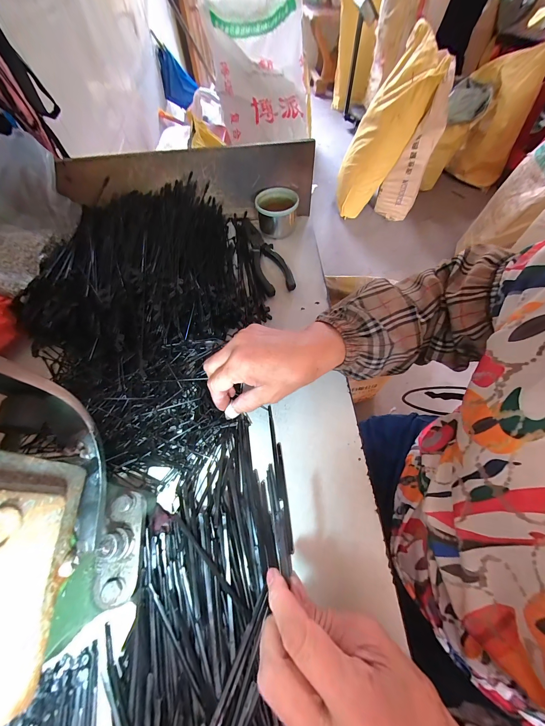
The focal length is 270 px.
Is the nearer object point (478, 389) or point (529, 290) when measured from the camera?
point (529, 290)

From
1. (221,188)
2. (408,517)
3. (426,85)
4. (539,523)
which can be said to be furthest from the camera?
(426,85)

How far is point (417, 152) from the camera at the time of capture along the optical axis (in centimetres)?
143.5

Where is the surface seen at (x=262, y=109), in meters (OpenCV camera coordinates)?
(-0.058, -1.502, 1.568)

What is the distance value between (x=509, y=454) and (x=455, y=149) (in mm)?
2467

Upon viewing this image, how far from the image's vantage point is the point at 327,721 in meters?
0.131

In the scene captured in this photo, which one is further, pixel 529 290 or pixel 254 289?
pixel 254 289

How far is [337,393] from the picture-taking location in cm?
32.1

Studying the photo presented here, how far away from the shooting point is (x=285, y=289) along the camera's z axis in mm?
404

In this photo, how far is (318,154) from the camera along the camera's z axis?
2.064 m

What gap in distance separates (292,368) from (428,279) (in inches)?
7.33

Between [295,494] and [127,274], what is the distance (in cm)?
33.4

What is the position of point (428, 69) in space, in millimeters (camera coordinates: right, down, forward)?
(696, -1314, 1186)

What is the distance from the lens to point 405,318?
272mm

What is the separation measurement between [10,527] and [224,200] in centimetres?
50.6

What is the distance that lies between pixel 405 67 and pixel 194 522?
7.002 ft

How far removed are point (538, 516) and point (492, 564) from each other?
0.076 metres

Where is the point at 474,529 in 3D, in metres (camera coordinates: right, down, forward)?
(0.182, 0.150, 0.239)

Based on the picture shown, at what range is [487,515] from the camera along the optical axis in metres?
0.225

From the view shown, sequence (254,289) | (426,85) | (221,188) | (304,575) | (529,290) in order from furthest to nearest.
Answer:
1. (426,85)
2. (221,188)
3. (254,289)
4. (304,575)
5. (529,290)

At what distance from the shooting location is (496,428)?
0.713 feet

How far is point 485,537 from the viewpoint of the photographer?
9.06 inches

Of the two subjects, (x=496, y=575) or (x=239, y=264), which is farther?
(x=239, y=264)
